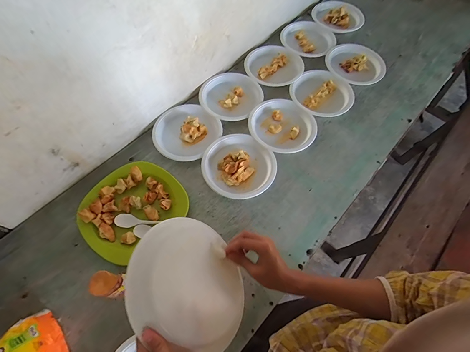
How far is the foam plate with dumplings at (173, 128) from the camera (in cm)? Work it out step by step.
Endpoints: (151, 132), (222, 132)
Real span ≈ 21.4 cm
Apparent span = 222 - 151 = 71 px
Focal length ≈ 260 px
Depth = focal length × real span / apparent span = 260 × 21.4 / 71 = 78.4 cm
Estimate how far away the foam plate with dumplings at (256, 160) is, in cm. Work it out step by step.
Endpoints: (200, 166), (277, 166)
Real span ≈ 21.5 cm
Apparent span = 277 - 200 = 77 px
Depth = focal length × real span / apparent span = 260 × 21.5 / 77 = 72.6 cm
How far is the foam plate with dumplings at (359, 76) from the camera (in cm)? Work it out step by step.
Endpoints: (325, 64), (385, 64)
Real span ≈ 21.3 cm
Apparent span = 385 - 325 = 60 px
Depth = focal length × real span / apparent span = 260 × 21.3 / 60 = 92.3 cm
